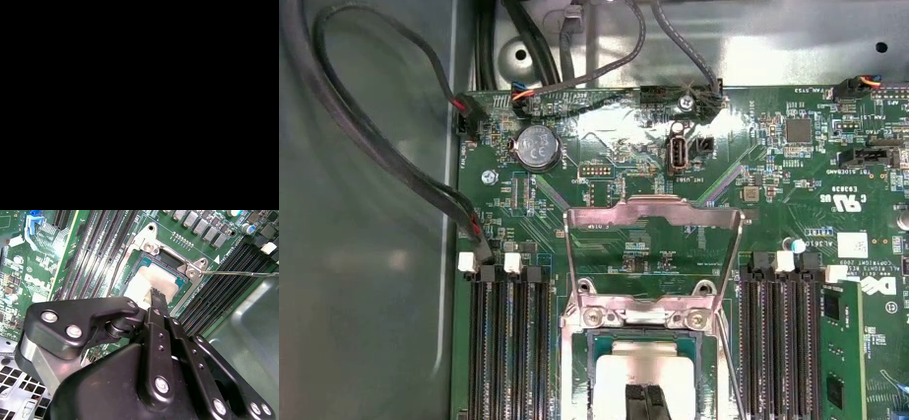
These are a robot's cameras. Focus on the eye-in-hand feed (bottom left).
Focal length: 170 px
depth to the small square silver-topped cpu @ 143,282	0.160m
d(pixel 246,386, the small square silver-topped cpu @ 143,282)	0.110m
direct distance pixel 269,397–pixel 249,269	0.106m
pixel 249,269 depth value	0.158m
sensor-to-pixel 54,333 distance	0.067m
camera proximity pixel 139,338 vs pixel 74,339	Pixel 74,339
pixel 246,386 depth	0.096m
